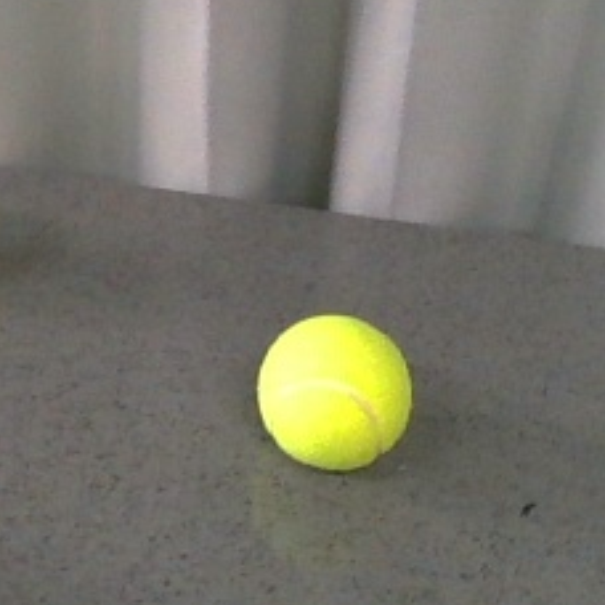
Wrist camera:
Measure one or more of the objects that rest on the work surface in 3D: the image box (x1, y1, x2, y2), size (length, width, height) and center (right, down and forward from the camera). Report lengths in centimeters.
yellow tennis ball: [257, 316, 411, 472], [6.2, 3.7, 6.5], [1.1, 4.8, 47.7] cm

